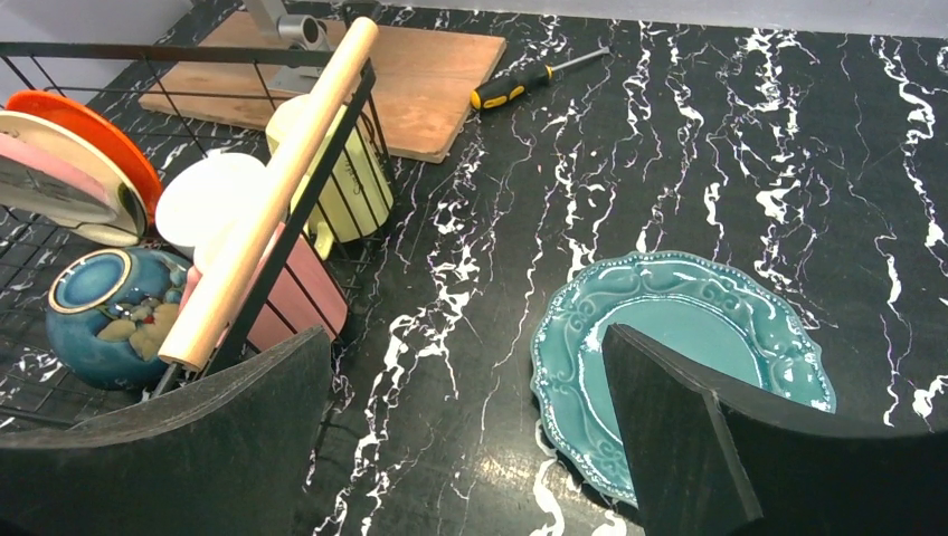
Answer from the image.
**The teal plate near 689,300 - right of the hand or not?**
yes

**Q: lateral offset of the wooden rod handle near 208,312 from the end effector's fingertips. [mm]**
Just about 112 mm to the left.

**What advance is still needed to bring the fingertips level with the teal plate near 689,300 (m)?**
Roughly 0.148 m ahead of the tips.

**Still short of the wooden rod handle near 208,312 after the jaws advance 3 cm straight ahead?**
yes

